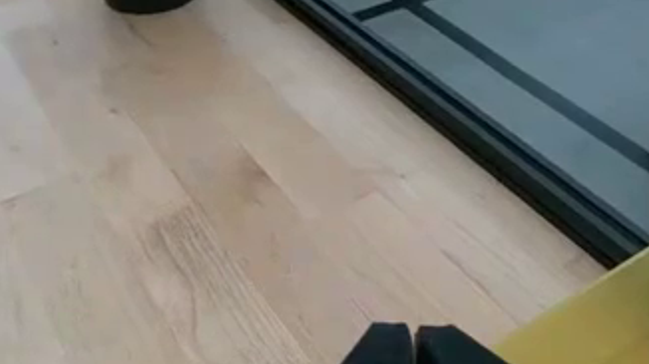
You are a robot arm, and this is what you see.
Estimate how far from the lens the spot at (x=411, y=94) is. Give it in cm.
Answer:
42.7 cm
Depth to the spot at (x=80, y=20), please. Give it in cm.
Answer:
52.7 cm
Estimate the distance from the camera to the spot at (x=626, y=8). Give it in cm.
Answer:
217.2 cm
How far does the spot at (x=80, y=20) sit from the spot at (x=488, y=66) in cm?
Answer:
157.9 cm
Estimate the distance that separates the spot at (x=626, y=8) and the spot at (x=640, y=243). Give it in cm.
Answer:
213.3 cm
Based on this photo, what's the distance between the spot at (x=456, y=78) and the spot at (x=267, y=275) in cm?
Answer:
165.5 cm
